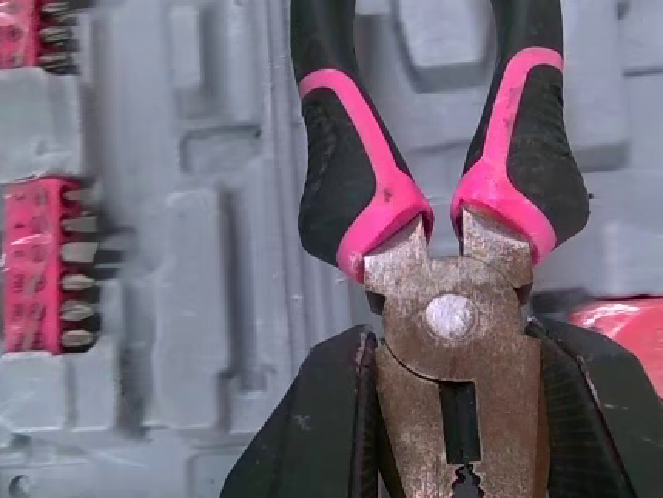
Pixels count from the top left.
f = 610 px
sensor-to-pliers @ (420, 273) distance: 0.091 m
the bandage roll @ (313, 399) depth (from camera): not in frame
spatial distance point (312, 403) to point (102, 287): 0.121 m
